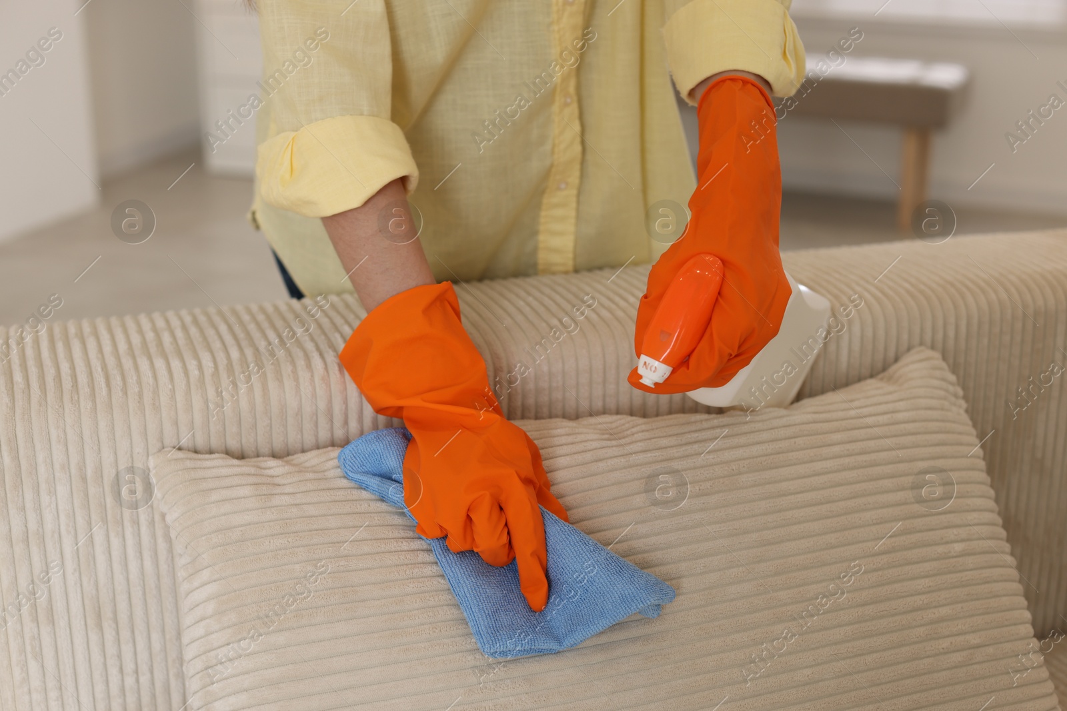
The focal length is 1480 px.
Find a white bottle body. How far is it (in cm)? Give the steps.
Location: (777, 358)
Edges: (734, 406), (827, 300)
Apparent size = sqrt((827 - 734)^2 + (406 - 300)^2) = 141 px
Real size ≈ 11.0 cm
Distance from the camera = focal length * real size / apparent size = 1480 * 11.0 / 141 = 115.5 cm
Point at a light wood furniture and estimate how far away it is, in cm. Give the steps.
Location: (887, 103)
Edges: (808, 67), (942, 127)
Apparent size = sqrt((942 - 808)^2 + (127 - 67)^2) = 147 px
Real size ≈ 35.2 cm
Distance from the camera = focal length * real size / apparent size = 1480 * 35.2 / 147 = 354.4 cm
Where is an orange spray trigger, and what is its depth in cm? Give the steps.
Location: (680, 318)
Edges: (645, 384), (714, 255)
Apparent size = sqrt((714 - 645)^2 + (384 - 255)^2) = 146 px
Real size ≈ 9.2 cm
Distance from the camera = focal length * real size / apparent size = 1480 * 9.2 / 146 = 93.3 cm
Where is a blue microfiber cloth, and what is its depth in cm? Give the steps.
Location: (497, 591)
Edges: (337, 460), (654, 616)
Apparent size = sqrt((654 - 337)^2 + (616 - 460)^2) = 353 px
Real size ≈ 23.1 cm
Distance from the camera = focal length * real size / apparent size = 1480 * 23.1 / 353 = 96.8 cm
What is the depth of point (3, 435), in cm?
102.5
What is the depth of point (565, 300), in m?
1.236
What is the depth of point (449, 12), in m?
1.115
